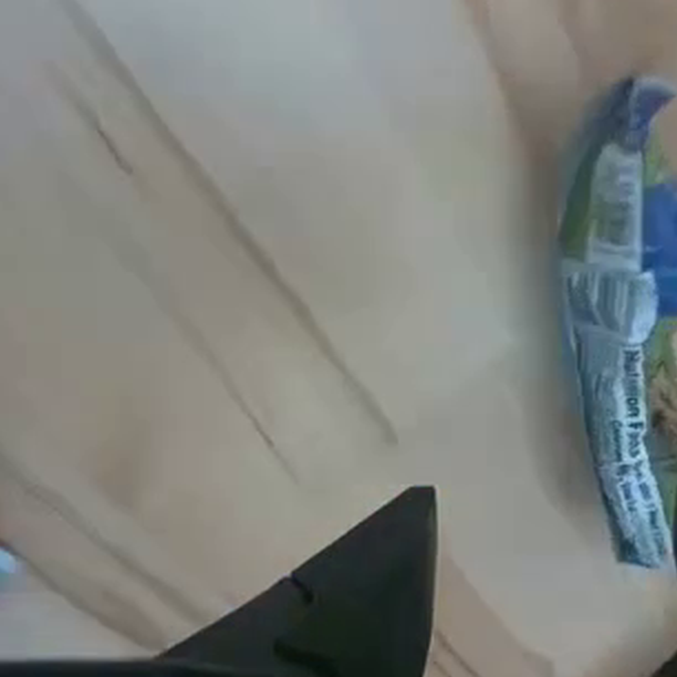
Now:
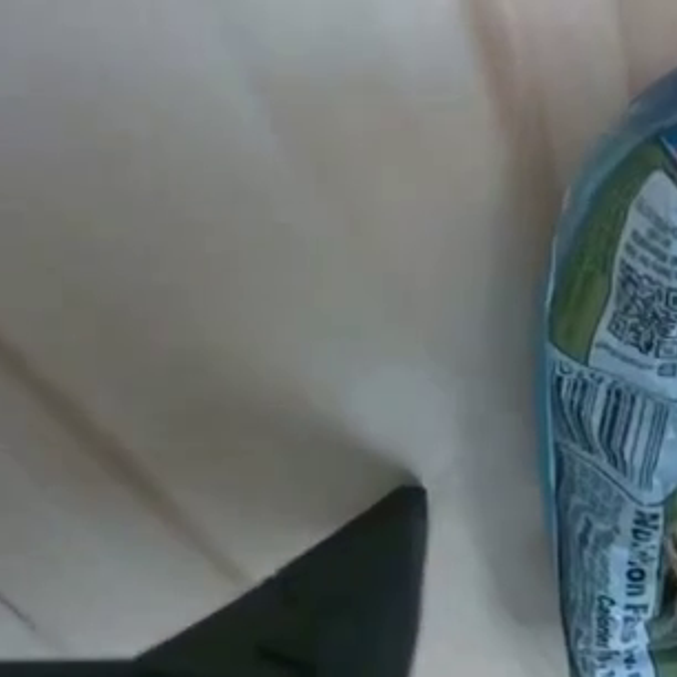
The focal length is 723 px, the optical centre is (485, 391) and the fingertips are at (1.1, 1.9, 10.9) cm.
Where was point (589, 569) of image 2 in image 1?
[604, 405]
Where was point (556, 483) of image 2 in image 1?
[577, 354]
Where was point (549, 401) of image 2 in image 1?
[566, 299]
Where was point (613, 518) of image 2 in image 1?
[613, 365]
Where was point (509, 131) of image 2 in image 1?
[512, 111]
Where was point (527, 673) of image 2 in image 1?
[576, 530]
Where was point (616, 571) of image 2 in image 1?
[619, 400]
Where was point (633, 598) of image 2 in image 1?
[633, 418]
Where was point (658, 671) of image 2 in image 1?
[658, 481]
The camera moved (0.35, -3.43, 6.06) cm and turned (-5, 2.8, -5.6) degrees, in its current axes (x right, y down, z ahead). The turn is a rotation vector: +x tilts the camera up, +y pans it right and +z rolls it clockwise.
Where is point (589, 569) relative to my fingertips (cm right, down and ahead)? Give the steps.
Same point in image 1: (604, 405)
Lens distortion: small
Without the rotation = (604, 405) rotated by (5, -2.8, 5.6) degrees = (569, 352)
Parallax in y = 352 - 569 = -217 px
Pixels from centre = 352 - 391 = -39 px
Depth = (focal length · move down - pixels from centre · move ahead) / parallax = (723 · (-3.43) - (-39) · 6.06) / (-217) = (-2479.89 - (-236.34)) / (-217) = -2243.55 / (-217) = 10.3 cm
Right of the camera = (x - centre x) · depth / focal length = (589 - 485) · 10.3 / 723 = 1.5 cm
Down from the camera = (y - centre y) · depth / focal length = (569 - 391) · 10.3 / 723 = 2.5 cm
From the fingertips = (right, down, depth) - fingertips = (1.5, 2.5, 10.3) - (1.1, 1.9, 10.9) = (0.4, 0.6, -0.6) cm
Would closing now pinch that exact spot? yes
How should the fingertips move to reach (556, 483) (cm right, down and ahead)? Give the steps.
Same point in image 1: (577, 354)
Lens distortion: small
Without the rotation = (577, 354) rotated by (5, -2.8, 5.6) degrees = (548, 298)
Parallax in y = 298 - 483 = -185 px
Pixels from centre = 298 - 391 = -93 px
Depth = (focal length · move down - pixels from centre · move ahead) / parallax = (723 · (-3.43) - (-93) · 6.06) / (-185) = (-2479.89 - (-563.58)) / (-185) = -1916.31 / (-185) = 10.4 cm
Right of the camera = (x - centre x) · depth / focal length = (556 - 485) · 10.4 / 723 = 1.0 cm
Down from the camera = (y - centre y) · depth / focal length = (483 - 391) · 10.4 / 723 = 1.3 cm
From the fingertips = (right, down, depth) - fingertips = (1.0, 1.3, 10.4) - (1.1, 1.9, 10.9) = (-0.1, -0.6, -0.5) cm
Would closing now pinch that exact spot? yes
